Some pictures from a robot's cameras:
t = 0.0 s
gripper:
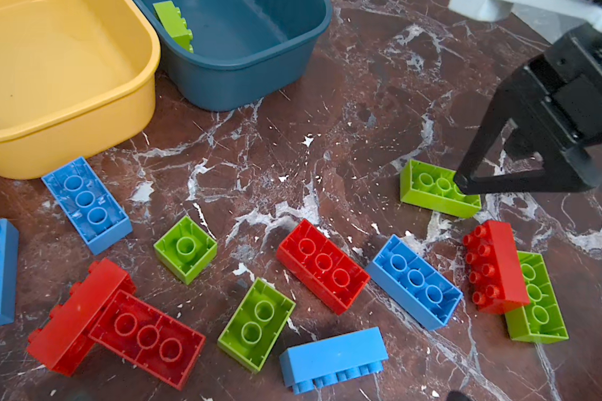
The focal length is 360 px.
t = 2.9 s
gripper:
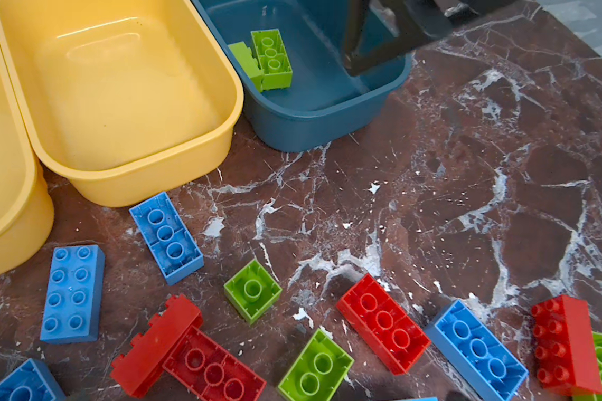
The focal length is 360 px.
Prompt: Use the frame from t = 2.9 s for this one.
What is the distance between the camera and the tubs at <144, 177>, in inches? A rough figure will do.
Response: 11 inches

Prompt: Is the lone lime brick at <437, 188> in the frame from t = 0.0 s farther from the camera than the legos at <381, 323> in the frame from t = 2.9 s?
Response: yes

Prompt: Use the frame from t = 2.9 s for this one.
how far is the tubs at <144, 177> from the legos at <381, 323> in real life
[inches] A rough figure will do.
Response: 8 inches

